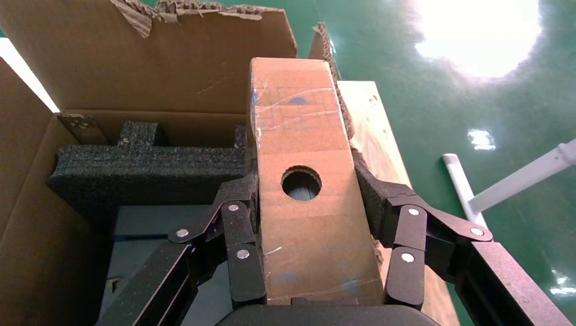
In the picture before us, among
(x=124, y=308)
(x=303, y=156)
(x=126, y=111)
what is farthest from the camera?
(x=126, y=111)

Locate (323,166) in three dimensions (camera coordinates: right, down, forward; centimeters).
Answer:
(1.7, 0.0, 14.9)

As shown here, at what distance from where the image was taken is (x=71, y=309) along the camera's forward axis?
1.148 feet

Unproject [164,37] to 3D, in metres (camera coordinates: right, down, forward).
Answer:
(-0.121, -0.125, 0.284)

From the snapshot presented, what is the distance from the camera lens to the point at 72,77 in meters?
0.314

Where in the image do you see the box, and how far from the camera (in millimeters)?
(308, 183), 151 millimeters

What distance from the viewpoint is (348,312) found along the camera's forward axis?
0.223 feet

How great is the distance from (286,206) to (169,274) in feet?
0.206

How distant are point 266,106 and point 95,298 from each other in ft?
1.319

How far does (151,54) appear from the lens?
30.0 centimetres

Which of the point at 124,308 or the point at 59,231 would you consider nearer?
the point at 124,308

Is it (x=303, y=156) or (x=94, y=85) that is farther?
(x=94, y=85)

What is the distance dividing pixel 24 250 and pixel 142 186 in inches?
4.77

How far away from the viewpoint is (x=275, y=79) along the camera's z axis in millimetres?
173

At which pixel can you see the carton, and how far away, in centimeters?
(94, 62), 30.2 centimeters

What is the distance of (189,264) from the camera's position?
9.7cm

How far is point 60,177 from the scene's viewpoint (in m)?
0.313

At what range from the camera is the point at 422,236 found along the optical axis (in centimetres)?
9.8

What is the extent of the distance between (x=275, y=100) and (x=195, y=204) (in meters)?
0.277
